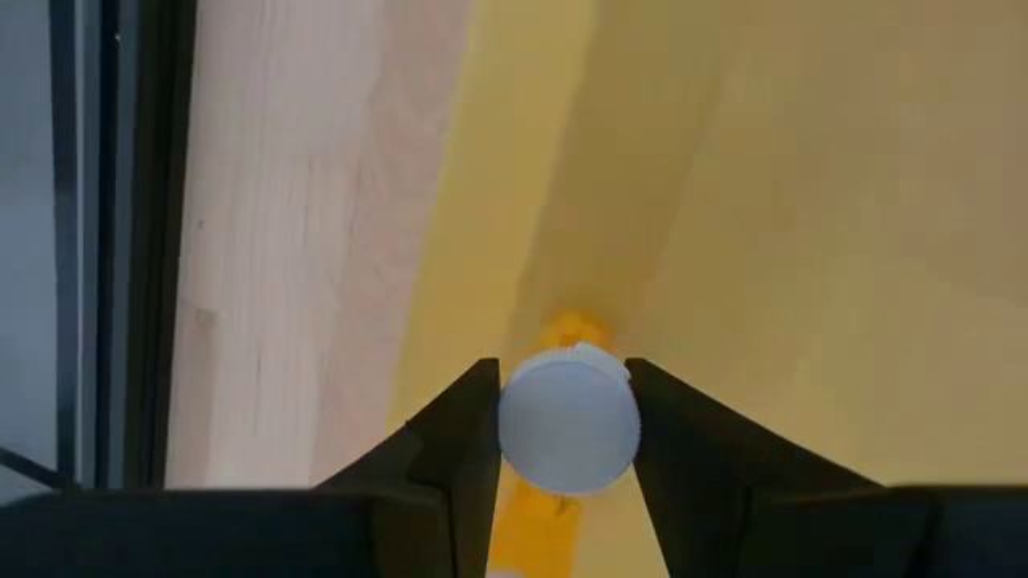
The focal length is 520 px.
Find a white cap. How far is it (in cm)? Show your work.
Pixel: (569, 410)
Edges: (553, 351), (583, 494)
Apparent size = sqrt((583 - 553)^2 + (494 - 351)^2) = 146 px
Actual size ≈ 2.6 cm
Depth = focal length * actual size / apparent size = 520 * 2.6 / 146 = 9.3 cm
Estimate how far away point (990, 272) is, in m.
0.13
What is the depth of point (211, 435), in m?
0.20
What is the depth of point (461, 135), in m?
0.15
